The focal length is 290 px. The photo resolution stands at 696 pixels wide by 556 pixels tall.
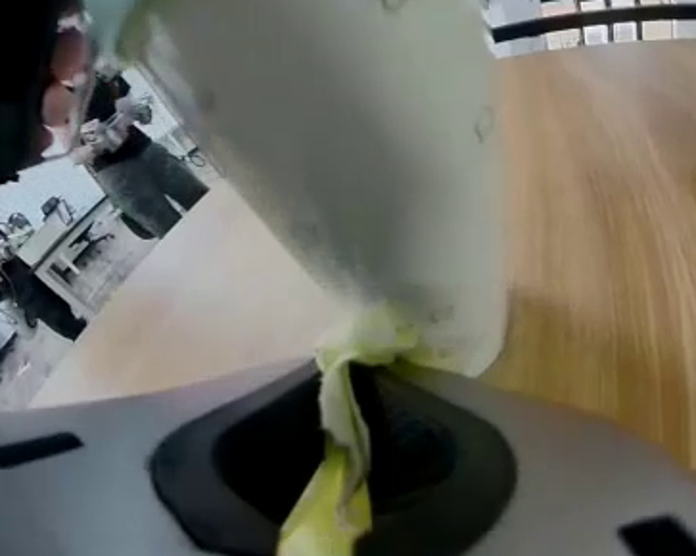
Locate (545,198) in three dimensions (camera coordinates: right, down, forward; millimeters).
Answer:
(134, -48, 167)

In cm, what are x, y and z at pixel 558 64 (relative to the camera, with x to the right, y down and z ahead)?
(27.8, -25.9, 25.5)

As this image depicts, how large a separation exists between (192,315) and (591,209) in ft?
1.082

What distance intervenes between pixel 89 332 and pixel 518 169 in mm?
546

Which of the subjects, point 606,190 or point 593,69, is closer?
point 606,190

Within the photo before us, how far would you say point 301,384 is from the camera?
9.2 centimetres

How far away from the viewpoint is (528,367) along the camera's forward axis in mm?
123

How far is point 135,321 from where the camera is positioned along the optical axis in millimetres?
300

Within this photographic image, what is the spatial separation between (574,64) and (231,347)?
49.2cm

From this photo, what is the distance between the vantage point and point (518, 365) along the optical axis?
0.125 m

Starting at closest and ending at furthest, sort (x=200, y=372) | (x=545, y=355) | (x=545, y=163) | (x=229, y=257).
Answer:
(x=545, y=355) < (x=545, y=163) < (x=200, y=372) < (x=229, y=257)

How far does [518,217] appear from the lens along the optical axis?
17.0 cm

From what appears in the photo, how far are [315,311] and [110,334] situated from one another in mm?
297

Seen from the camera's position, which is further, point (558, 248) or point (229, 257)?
point (229, 257)

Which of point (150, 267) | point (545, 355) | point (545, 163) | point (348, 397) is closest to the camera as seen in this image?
point (348, 397)

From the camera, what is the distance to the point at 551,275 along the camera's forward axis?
140 mm

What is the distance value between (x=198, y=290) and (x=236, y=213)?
12.3 centimetres

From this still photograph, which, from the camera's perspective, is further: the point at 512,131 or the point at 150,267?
the point at 150,267

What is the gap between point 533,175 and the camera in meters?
0.182

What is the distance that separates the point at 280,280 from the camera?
240 mm

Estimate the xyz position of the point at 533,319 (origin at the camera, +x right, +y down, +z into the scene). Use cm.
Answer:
(9.3, 2.4, 13.3)

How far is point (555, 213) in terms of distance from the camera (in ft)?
0.518

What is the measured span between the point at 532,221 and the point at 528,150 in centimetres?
8.3
